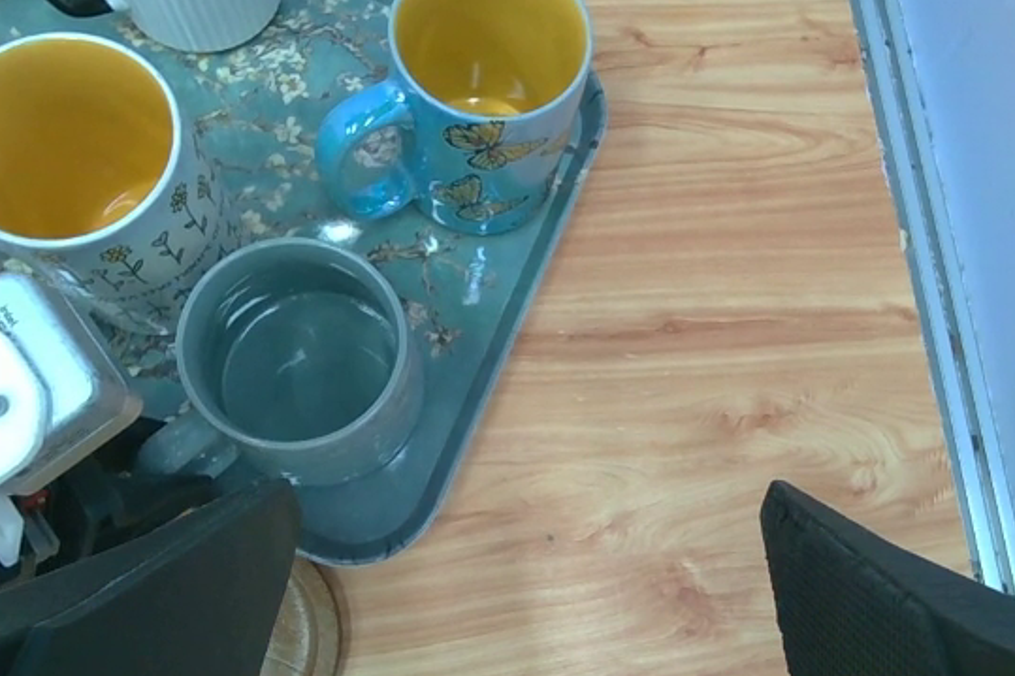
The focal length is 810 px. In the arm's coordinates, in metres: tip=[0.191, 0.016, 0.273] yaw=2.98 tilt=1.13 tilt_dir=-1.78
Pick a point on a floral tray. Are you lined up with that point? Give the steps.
Floral tray: pixel (467, 353)
Going straight down, the gripper lands at: (488, 569)
Error right in the picture ≈ -0.013 m
Error up in the picture ≈ 0.109 m
Picture right, in the arm's axes = (cos(yaw), sin(yaw)) = (cos(2.98), sin(2.98)) = (-0.987, 0.161)
Picture up, in the arm's axes = (-sin(yaw), cos(yaw)) = (-0.161, -0.987)
Move = error right · picture right + error up · picture up = -0.013 · (-0.987, 0.161) + 0.109 · (-0.161, -0.987) = (-0.005, -0.110) m
Target = tip + move = (0.191, 0.016) + (-0.005, -0.110) = (0.186, -0.094) m
Length of the move = √((-0.005)² + (-0.110)²) = 0.110 m
Lined up (within 0.02 m)? 0.110 ≥ 0.02, so no
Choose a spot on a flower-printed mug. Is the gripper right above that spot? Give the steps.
Flower-printed mug: pixel (53, 136)
Going straight down, the gripper lands at: (488, 569)
Error right in the picture ≈ -0.188 m
Error up in the picture ≈ 0.172 m
Picture right, in the arm's axes = (cos(yaw), sin(yaw)) = (cos(2.98), sin(2.98)) = (-0.987, 0.161)
Picture up, in the arm's axes = (-sin(yaw), cos(yaw)) = (-0.161, -0.987)
Move = error right · picture right + error up · picture up = -0.188 · (-0.987, 0.161) + 0.172 · (-0.161, -0.987) = (0.158, -0.200) m
Target = tip + move = (0.191, 0.016) + (0.158, -0.200) = (0.349, -0.184) m
Length of the move = √(0.158² + (-0.200)²) = 0.255 m
Lined up (within 0.02 m)? 0.255 ≥ 0.02, so no
